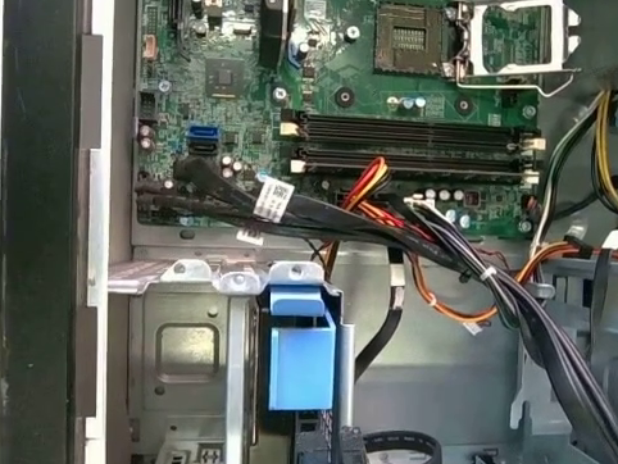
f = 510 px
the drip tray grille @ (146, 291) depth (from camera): Not in this picture
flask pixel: Flask not visible
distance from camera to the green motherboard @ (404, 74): 12.3 in
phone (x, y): Phone not visible
